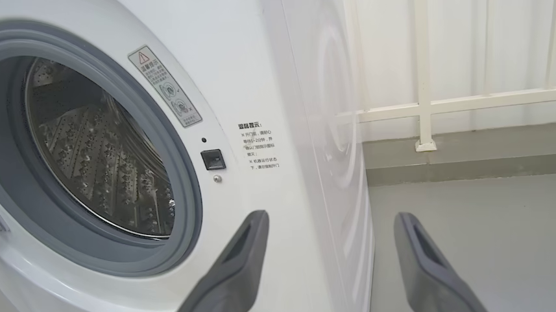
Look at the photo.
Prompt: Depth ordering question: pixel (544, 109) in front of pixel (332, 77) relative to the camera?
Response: no

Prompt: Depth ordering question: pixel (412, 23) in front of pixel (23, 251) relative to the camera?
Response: no

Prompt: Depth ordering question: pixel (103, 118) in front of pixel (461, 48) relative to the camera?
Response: yes

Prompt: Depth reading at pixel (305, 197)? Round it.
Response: about 12 inches

